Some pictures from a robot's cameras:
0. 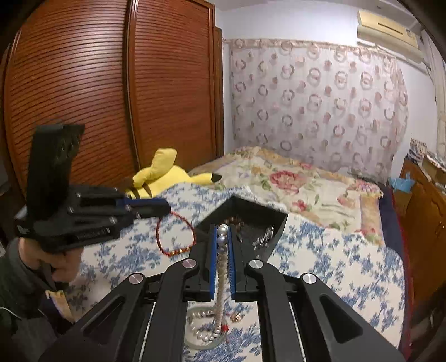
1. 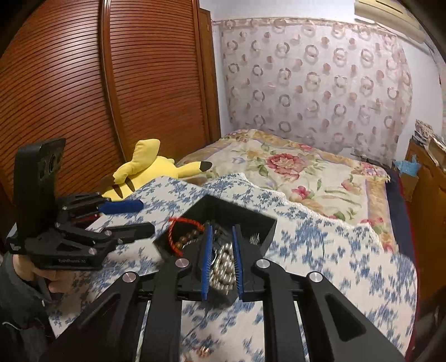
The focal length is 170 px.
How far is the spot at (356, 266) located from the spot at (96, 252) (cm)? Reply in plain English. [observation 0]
Best guess: 54.8 cm.
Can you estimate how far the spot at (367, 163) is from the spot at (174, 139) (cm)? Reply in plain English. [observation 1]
Around 142.6 cm, point to point.
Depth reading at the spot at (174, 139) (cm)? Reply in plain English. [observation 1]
108.2 cm from the camera.
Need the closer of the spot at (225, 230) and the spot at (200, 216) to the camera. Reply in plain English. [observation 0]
The closer one is the spot at (225, 230).
